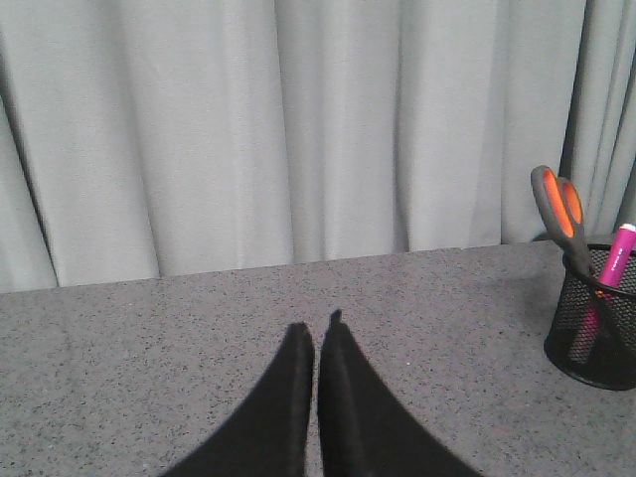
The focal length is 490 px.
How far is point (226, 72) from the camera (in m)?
0.49
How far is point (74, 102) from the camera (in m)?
0.47
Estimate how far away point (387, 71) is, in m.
0.55
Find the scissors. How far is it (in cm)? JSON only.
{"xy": [557, 199], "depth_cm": 41.0}
